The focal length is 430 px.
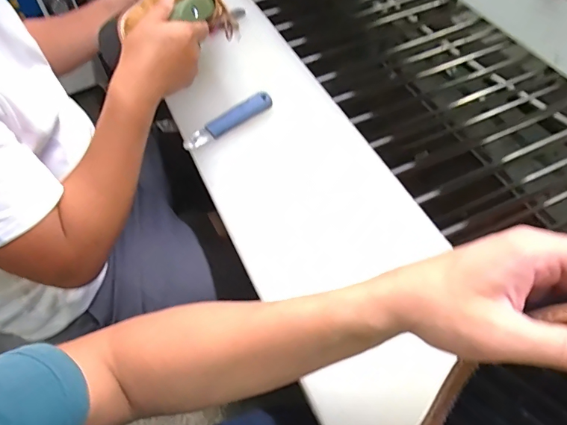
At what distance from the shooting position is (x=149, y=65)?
0.51 meters

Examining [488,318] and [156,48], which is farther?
[156,48]

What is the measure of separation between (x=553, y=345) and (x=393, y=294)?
3.44 inches

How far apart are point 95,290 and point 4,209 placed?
9.77 inches

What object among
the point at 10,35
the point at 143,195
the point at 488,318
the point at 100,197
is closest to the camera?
the point at 488,318

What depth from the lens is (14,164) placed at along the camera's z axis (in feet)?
1.44

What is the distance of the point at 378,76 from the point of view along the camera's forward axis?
119.0 centimetres

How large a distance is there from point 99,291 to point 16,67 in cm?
37.2

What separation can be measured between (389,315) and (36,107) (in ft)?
2.49

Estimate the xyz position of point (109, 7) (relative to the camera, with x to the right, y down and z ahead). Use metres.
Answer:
(-0.283, -0.334, 0.700)

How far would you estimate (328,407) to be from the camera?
1.508 ft

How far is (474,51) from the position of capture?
1216mm

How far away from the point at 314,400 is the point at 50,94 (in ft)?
2.15

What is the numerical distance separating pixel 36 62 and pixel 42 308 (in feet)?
1.22

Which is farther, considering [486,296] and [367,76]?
[367,76]

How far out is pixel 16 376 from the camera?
27.6 cm

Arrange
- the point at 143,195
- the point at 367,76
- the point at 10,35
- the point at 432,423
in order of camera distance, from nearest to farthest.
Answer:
the point at 432,423 → the point at 10,35 → the point at 143,195 → the point at 367,76

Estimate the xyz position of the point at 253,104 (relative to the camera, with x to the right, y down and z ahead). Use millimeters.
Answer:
(-47, -169, 678)

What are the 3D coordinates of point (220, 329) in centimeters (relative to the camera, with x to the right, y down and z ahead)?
(-4.7, 8.7, 32.4)

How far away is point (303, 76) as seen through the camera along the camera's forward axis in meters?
0.75

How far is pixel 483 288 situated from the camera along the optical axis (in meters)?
0.25

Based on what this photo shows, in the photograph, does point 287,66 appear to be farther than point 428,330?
Yes

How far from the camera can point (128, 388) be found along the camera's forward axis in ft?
1.07
